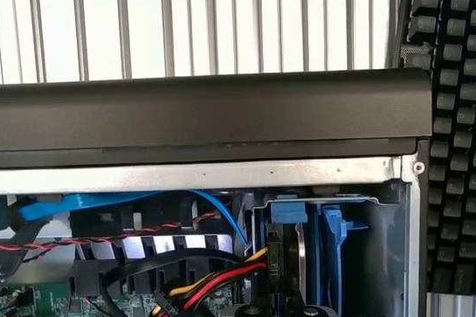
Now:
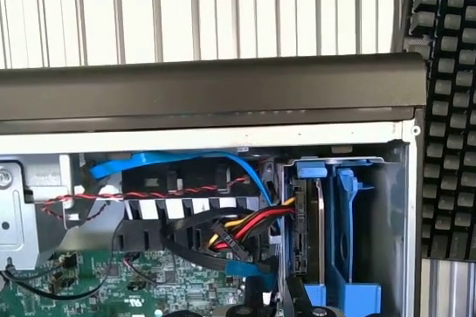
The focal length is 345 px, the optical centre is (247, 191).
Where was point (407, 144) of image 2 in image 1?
[408, 184]
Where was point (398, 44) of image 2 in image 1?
[394, 53]
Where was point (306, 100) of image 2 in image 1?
[280, 130]
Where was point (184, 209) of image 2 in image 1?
[145, 247]
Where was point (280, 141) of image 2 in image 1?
[247, 181]
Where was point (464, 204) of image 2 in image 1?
[469, 233]
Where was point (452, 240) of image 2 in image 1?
[457, 273]
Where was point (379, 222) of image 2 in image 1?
[373, 268]
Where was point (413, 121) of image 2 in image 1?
[415, 156]
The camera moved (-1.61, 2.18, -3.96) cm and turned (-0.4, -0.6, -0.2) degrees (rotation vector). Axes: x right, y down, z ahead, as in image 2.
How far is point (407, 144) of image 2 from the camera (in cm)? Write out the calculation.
In image 1: (408, 184)
Lens distortion: small
Corrected for the turn = (408, 184) rotated by (0.4, 0.6, 0.2) degrees = (412, 182)
Parallax in y = 182 - 144 = 38 px
Pixels from centre = 182 - 191 = -9 px
Depth = (focal length * move down - pixels from centre * move ahead) / parallax = (345 * 2.18 - (-9) * (-3.96)) / 38 = (752.1 - 35.64) / 38 = 716.46 / 38 = 18.9 cm
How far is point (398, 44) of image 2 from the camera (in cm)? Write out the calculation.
In image 1: (394, 53)
Lens distortion: small
Corrected for the turn = (394, 53) rotated by (0.4, 0.6, 0.2) degrees = (399, 50)
Parallax in y = 50 - 44 = 6 px, too small to triangulate
Depth by eye ~ 34.0 cm
